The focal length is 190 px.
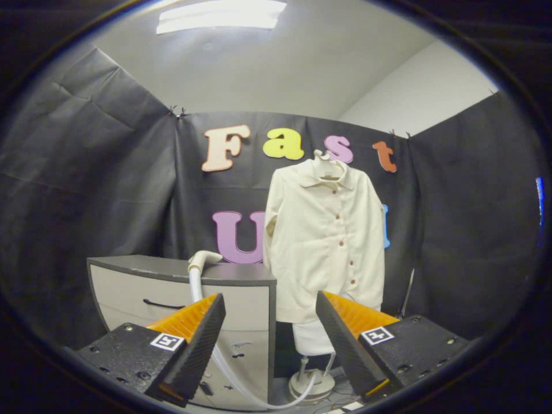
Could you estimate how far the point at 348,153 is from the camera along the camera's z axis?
3.664 ft

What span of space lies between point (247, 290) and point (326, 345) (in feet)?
1.398

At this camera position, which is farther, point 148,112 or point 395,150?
point 395,150

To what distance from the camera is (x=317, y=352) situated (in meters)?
0.451

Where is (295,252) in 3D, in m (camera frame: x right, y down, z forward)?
(0.062, 0.160, 0.568)

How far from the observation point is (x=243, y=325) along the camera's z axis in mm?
358

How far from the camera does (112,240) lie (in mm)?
523

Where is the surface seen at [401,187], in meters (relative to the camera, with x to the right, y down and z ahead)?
(0.878, -0.169, 1.110)

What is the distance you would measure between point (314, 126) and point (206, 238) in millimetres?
1060

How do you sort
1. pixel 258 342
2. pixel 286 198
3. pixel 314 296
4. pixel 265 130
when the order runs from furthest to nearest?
pixel 265 130 > pixel 286 198 > pixel 314 296 > pixel 258 342

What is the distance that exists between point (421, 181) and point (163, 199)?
168.7 cm

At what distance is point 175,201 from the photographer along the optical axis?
0.860 meters

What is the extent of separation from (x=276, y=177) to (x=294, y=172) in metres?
0.070

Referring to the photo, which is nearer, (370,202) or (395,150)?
(370,202)

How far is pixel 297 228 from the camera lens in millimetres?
603

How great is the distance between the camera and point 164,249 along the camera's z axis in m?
0.781

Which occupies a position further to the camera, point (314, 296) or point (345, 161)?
point (345, 161)

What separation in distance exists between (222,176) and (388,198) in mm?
1038

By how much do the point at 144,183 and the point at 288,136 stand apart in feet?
2.867

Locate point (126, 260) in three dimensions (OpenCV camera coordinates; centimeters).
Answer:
(-46.5, 18.4, 42.5)

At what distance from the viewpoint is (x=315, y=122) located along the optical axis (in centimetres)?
117.7

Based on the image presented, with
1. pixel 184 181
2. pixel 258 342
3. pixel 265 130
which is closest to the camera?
pixel 258 342

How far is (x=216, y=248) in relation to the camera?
2.945 feet
